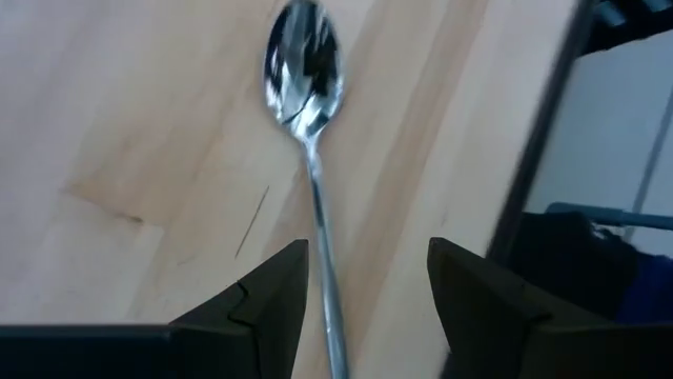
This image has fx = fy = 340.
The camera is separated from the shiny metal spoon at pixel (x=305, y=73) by 6 in.
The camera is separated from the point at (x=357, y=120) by 7 in.
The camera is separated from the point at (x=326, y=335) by 7 in.
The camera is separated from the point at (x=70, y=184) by 6 in.
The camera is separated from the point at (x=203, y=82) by 6 in.
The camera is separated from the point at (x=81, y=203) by 6 in.
